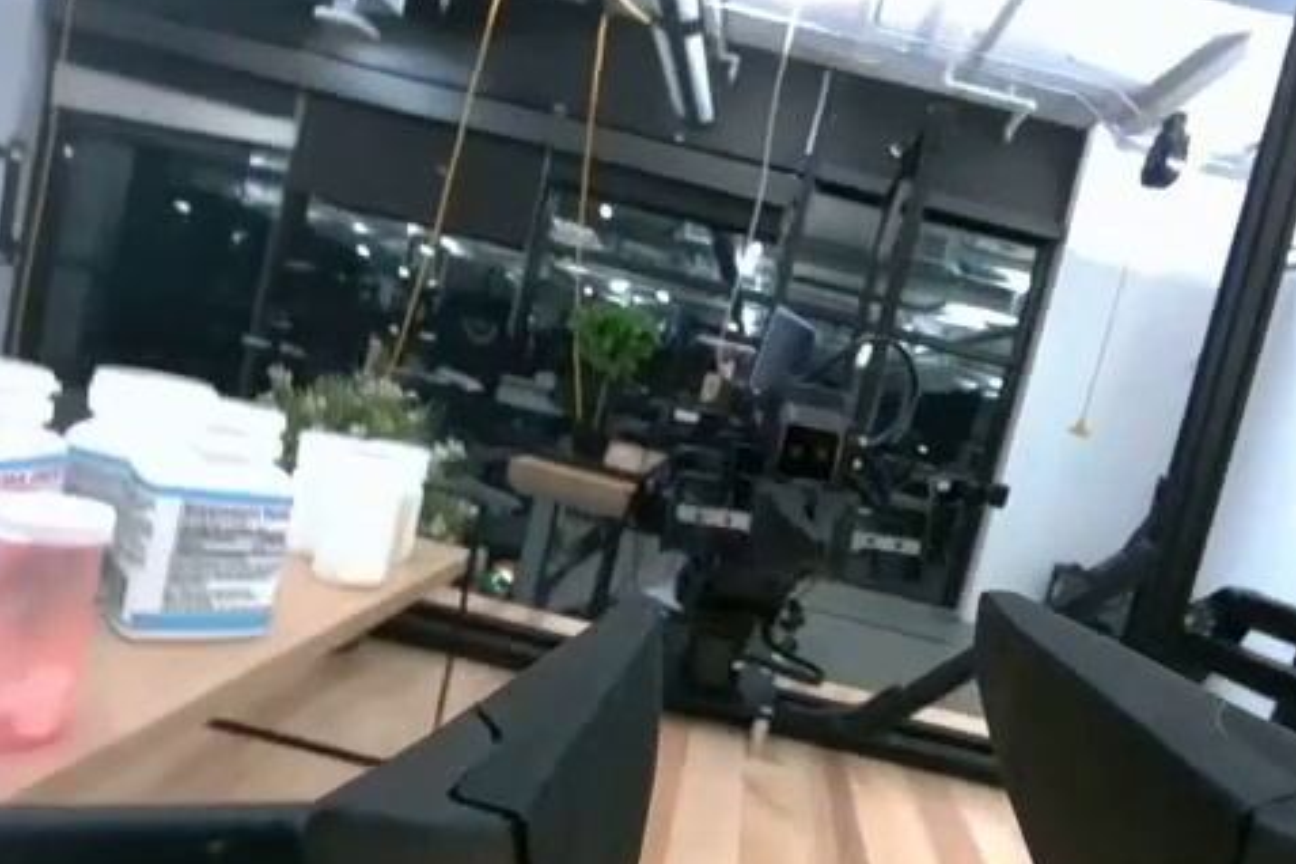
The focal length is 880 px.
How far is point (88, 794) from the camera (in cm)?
23.1
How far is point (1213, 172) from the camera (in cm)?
434.2
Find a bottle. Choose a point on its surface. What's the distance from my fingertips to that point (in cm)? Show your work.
Where the fingertips would meet: pixel (817, 636), depth ~ 11.0 cm
Bottle: pixel (50, 528), depth ~ 21.6 cm
Forward = object depth - fingertip depth = 21.6 - 11.0 = 10.6 cm
Right of the fingertips ~ -18.0 cm
Down from the fingertips ~ -0.8 cm
Straight-line distance = sqrt(forward**2 + right**2 + down**2) = sqrt(10.6**2 + (-18.0)**2 + (-0.8)**2) = 20.9 cm
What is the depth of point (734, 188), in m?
4.162
